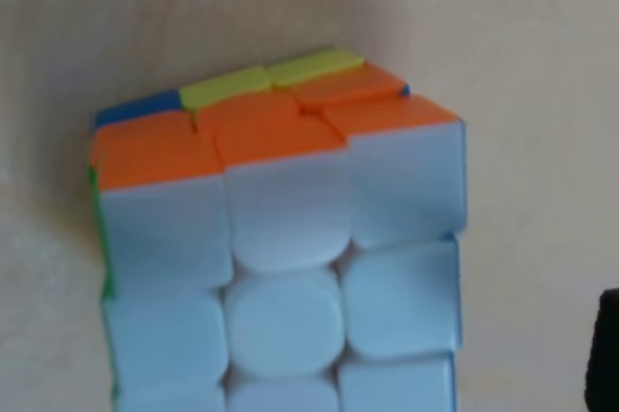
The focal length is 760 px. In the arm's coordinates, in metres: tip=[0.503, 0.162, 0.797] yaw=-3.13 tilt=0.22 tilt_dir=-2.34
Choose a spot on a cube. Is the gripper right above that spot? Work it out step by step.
Cube: at (283, 291)
Going straight down, the gripper lands at: (278, 355)
Offset right in the image ≈ -0.001 m
Offset up in the image ≈ 0.014 m
Image right, in the arm's axes = (cos(yaw), sin(yaw)) = (cos(-3.13), sin(-3.13)) = (-1.000, -0.012)
Image up, in the arm's axes = (-sin(yaw), cos(yaw)) = (0.012, -1.000)
Move = offset right · image right + offset up · image up = -0.001 · (-1.000, -0.012) + 0.014 · (0.012, -1.000) = (0.001, -0.014) m
Goal = tip + move = (0.503, 0.162) + (0.001, -0.014) = (0.504, 0.148) m
Distance to move = √(0.001² + (-0.014)²) = 0.014 m
Lined up (within 0.02 m)? 0.014 < 0.02, so yes
